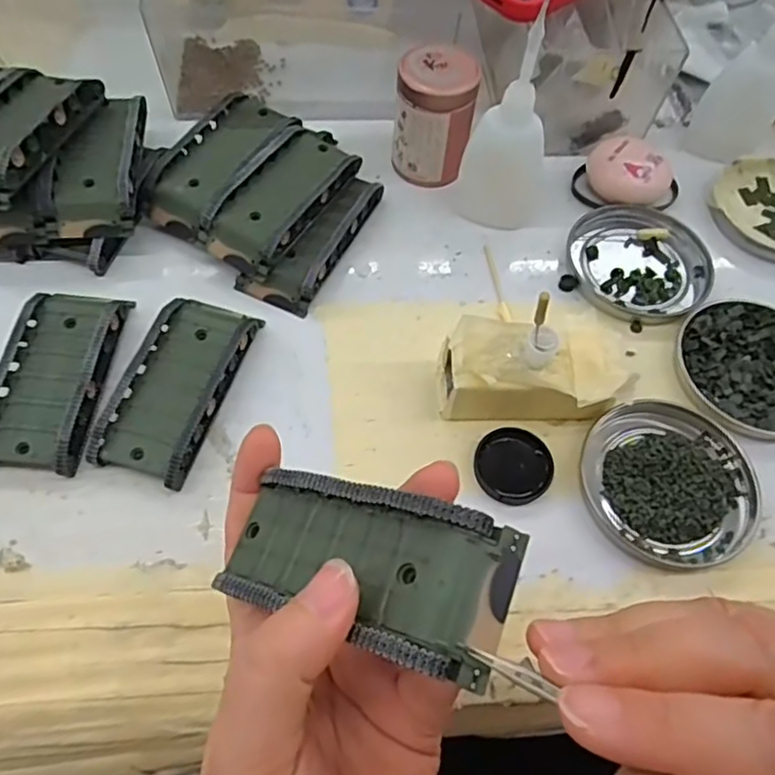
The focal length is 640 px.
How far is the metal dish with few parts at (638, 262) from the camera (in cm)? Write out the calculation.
Endpoints: (565, 265), (713, 265)
Real size ≈ 8.4 cm
Size in pixels = 713 - 565 = 148 px
Distance = focal length × real size / size in pixels = 640 × 8.4 / 148 = 36.3 cm
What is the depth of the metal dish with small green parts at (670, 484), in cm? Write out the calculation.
Endpoints: (580, 484), (759, 484)
Real size ≈ 8.2 cm
Size in pixels = 759 - 580 = 179 px
Distance = focal length × real size / size in pixels = 640 × 8.2 / 179 = 29.3 cm
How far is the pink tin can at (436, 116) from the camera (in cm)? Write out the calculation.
Endpoints: (441, 44), (430, 187)
Real size ≈ 8.2 cm
Size in pixels = √((441 - 430)² + (187 - 44)²) = 143 px
Distance = focal length × real size / size in pixels = 640 × 8.2 / 143 = 36.7 cm
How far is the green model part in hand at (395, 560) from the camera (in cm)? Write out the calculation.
Endpoints: (246, 522), (507, 614)
Real size ≈ 8.2 cm
Size in pixels = √((507 - 246)² + (614 - 522)²) = 277 px
Distance = focal length × real size / size in pixels = 640 × 8.2 / 277 = 18.9 cm
